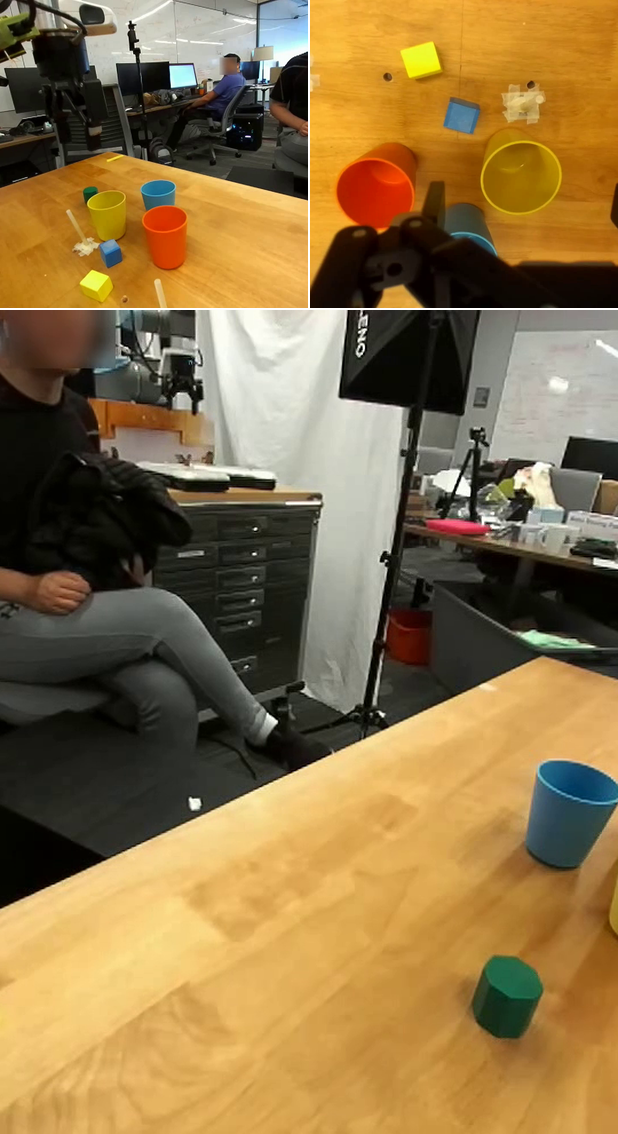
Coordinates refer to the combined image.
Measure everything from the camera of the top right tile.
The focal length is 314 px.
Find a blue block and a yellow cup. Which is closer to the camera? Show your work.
Blue block: pixel (462, 115), depth ≈ 33.7 cm
Yellow cup: pixel (521, 178), depth ≈ 37.1 cm
Comparison: 33.7 < 37.1
Closer to the camera: blue block
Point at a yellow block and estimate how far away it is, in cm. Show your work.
Pixel: (421, 60)
Edge pixels: (405, 66), (438, 56)
Size in the image = √((438 - 405)² + (66 - 56)²) = 34 px
Physical size ≈ 3.5 cm
Depth = focal length × physical size / size in the image = 314 × 3.5 / 34 = 32.3 cm
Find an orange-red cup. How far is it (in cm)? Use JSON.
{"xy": [375, 192], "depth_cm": 36.8}
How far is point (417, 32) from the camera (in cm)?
33.6
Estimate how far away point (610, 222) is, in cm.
41.8
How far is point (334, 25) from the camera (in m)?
0.33
